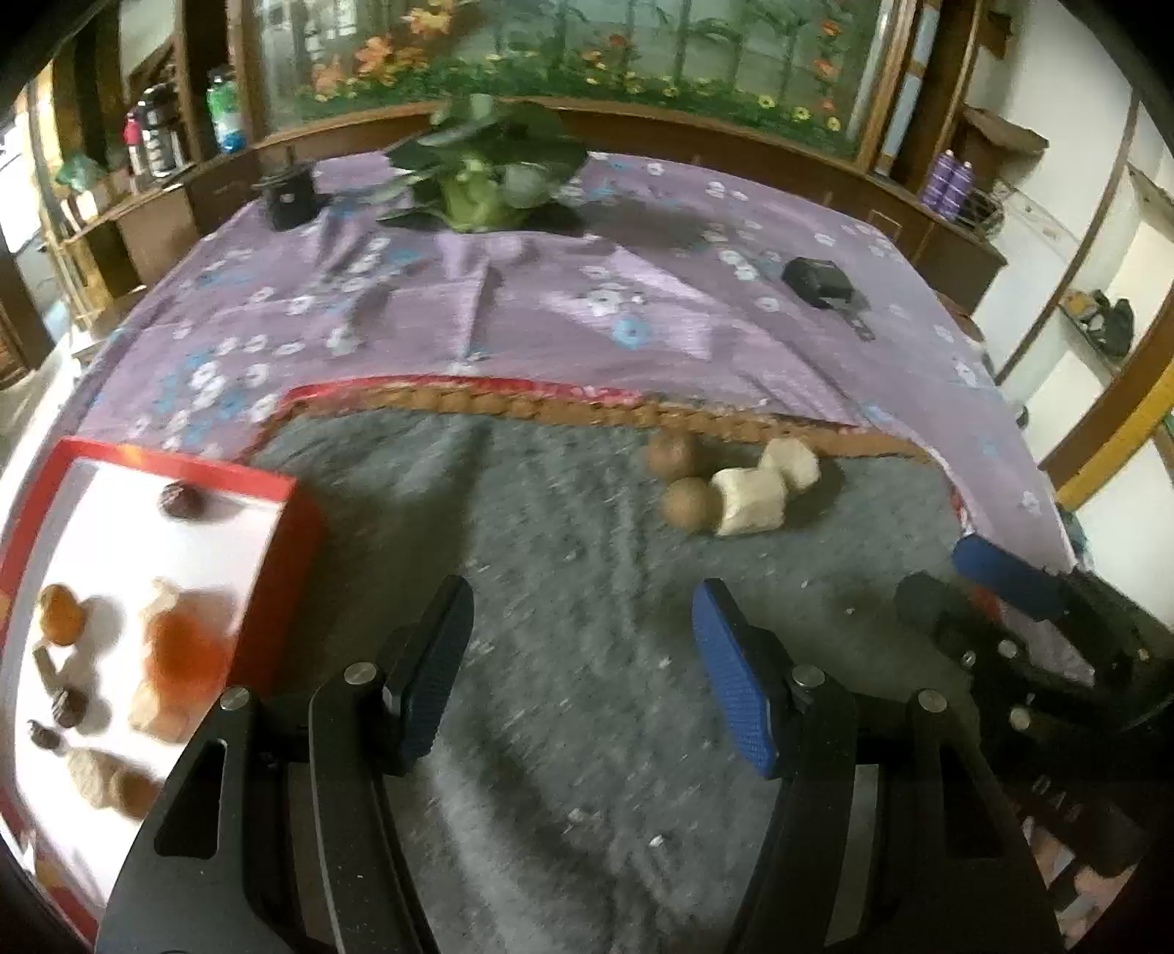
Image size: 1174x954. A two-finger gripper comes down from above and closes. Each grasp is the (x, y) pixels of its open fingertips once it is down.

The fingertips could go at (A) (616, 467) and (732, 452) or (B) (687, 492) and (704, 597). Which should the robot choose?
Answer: A

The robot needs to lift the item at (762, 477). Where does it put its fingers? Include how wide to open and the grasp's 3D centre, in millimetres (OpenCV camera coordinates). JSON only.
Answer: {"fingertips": [[618, 492], [801, 508]], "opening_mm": 83, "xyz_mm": [56, 9, 182]}

